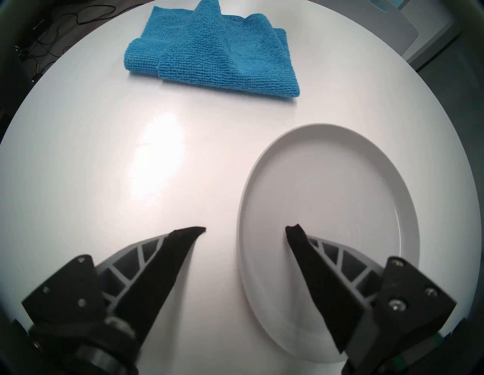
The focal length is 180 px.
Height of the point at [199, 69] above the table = 1.7 cm
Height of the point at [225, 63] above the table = 2.3 cm
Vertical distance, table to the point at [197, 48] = 2.5 cm
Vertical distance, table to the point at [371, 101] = 0.0 cm
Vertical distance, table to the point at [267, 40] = 1.8 cm
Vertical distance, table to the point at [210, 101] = 0.0 cm
